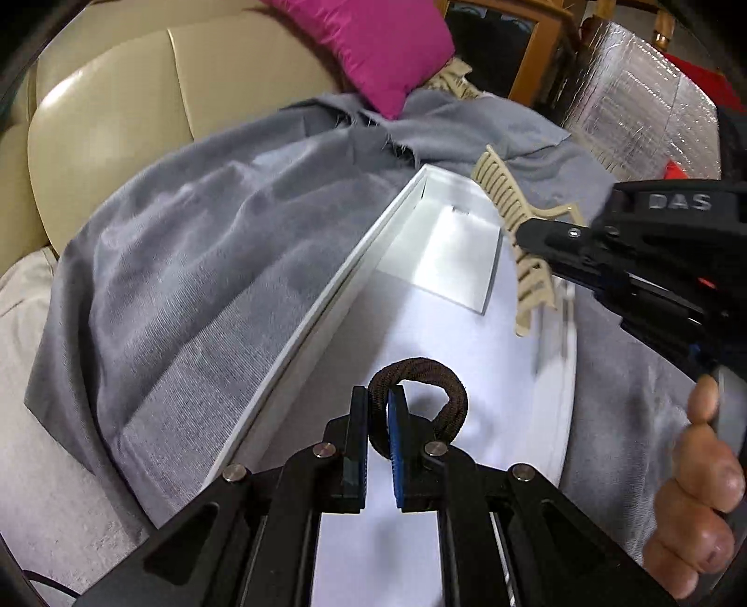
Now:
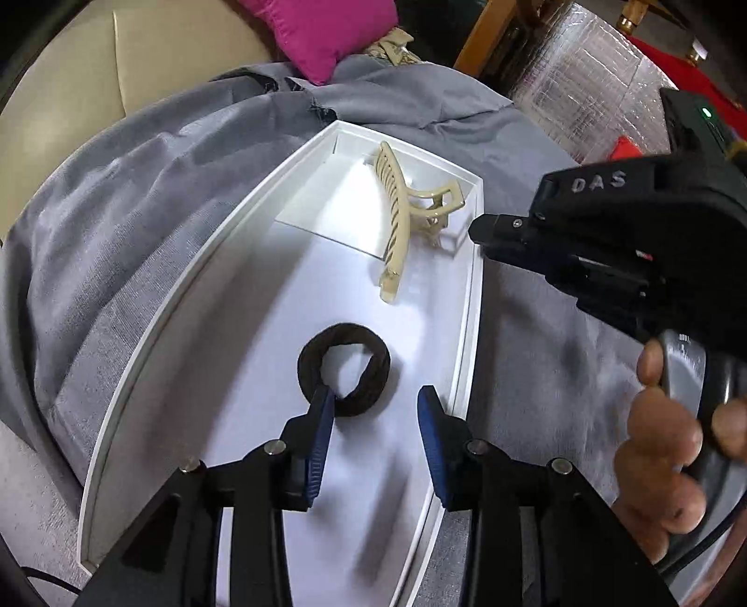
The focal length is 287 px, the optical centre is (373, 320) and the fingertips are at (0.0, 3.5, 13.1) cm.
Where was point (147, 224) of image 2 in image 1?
[233, 261]
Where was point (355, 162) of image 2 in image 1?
[443, 208]
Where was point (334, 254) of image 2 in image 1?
[433, 306]
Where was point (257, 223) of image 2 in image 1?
[361, 272]
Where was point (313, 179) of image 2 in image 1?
[407, 226]
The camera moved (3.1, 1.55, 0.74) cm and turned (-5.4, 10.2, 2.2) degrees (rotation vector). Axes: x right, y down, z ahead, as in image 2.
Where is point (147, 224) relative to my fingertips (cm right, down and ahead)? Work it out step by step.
Match in image 1: (233, 261)
Lens distortion: too large to triangulate
Depth by eye ≈ 14.7 cm
Right of the camera ≈ -16.0 cm
Down from the camera ≈ -6.7 cm
From the fingertips = (right, down, depth) - fingertips = (-16.0, -6.7, 14.7) - (0.0, 3.5, 13.1) = (-16.0, -10.2, 1.6) cm
Between the fingers? no
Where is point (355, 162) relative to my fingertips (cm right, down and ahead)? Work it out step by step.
Match in image 1: (443, 208)
Lens distortion: too large to triangulate
Depth by eye ≈ 22.3 cm
Right of the camera ≈ -1.5 cm
Down from the camera ≈ -13.8 cm
From the fingertips = (right, down, depth) - fingertips = (-1.5, -13.8, 22.3) - (0.0, 3.5, 13.1) = (-1.5, -17.3, 9.2) cm
Between the fingers? no
